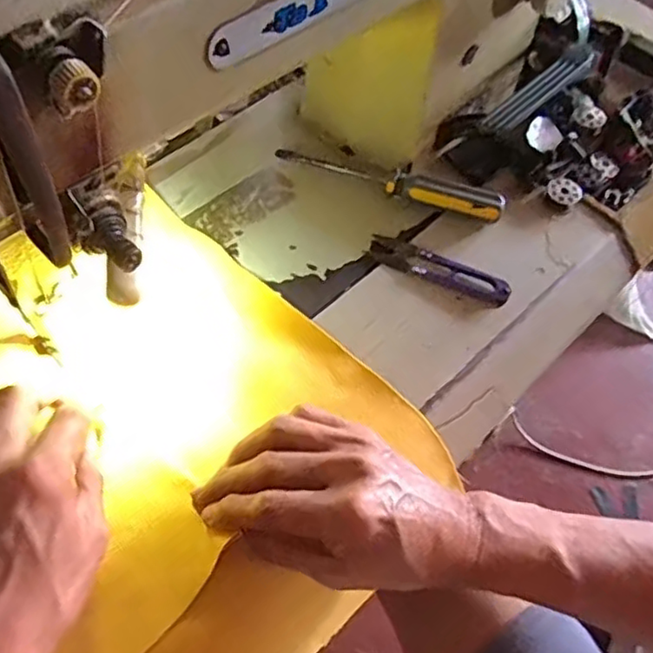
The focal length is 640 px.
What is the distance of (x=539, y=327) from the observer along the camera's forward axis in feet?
1.794

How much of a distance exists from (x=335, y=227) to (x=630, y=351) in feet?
3.611

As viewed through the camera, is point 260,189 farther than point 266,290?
Yes

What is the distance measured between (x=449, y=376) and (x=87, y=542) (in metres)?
0.235

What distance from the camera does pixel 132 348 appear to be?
0.398 meters

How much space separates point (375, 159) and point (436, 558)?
0.990 ft

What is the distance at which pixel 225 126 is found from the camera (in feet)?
1.696

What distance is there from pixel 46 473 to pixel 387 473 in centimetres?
15.8

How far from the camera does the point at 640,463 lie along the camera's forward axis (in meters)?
1.278

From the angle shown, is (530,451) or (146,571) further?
(530,451)

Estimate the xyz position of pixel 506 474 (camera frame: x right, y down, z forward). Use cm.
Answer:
(32.8, 27.1, 117.3)

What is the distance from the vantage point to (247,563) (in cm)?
32.7

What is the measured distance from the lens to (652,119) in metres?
0.533

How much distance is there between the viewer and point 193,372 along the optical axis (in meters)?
0.400

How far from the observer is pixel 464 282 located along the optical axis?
45.0 cm

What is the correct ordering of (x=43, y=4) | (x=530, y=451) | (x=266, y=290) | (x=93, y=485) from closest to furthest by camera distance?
(x=43, y=4), (x=93, y=485), (x=266, y=290), (x=530, y=451)

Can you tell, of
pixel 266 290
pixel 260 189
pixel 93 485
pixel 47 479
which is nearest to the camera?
pixel 47 479

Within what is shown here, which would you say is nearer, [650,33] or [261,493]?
[261,493]

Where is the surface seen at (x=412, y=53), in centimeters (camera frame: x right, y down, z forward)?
(5.5, -17.4, 42.1)

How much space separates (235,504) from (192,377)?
0.106 m

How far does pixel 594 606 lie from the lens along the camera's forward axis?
0.337 m

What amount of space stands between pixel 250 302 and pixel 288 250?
5.6 cm

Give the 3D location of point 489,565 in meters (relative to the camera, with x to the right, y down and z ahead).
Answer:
(0.083, 0.123, 0.327)
